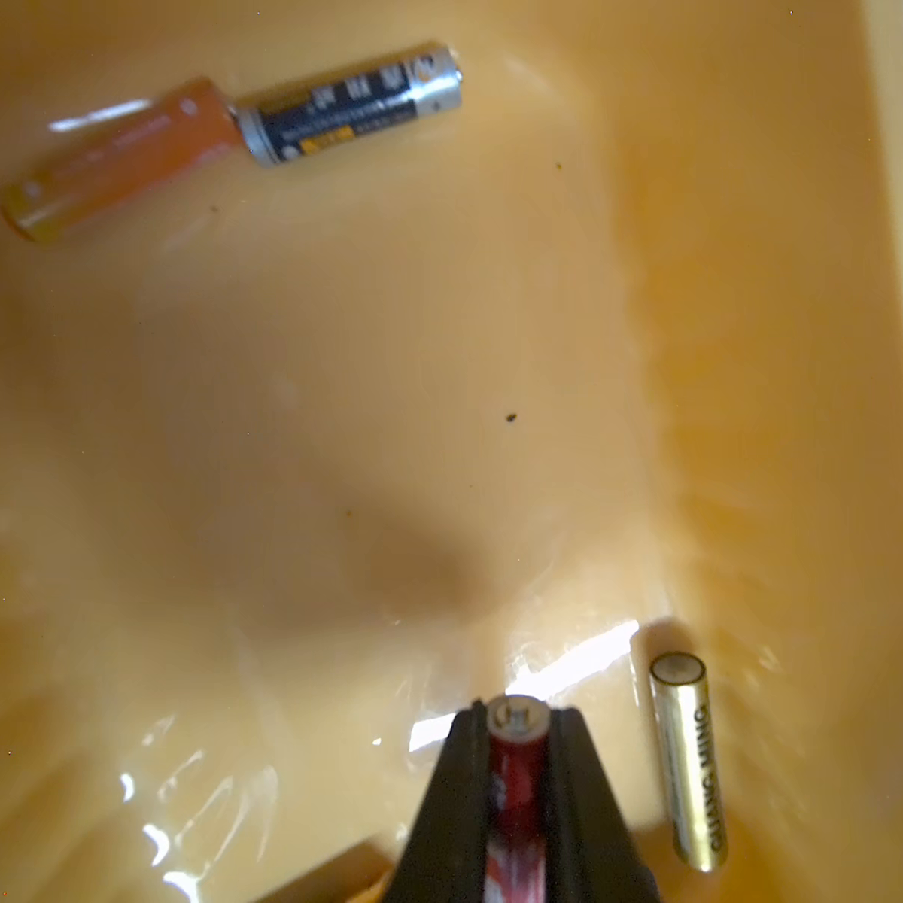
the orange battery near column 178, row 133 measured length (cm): 4
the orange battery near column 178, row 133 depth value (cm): 9
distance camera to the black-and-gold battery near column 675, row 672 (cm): 12
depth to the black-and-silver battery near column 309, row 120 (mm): 95
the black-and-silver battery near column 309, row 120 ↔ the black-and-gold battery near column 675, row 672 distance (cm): 14
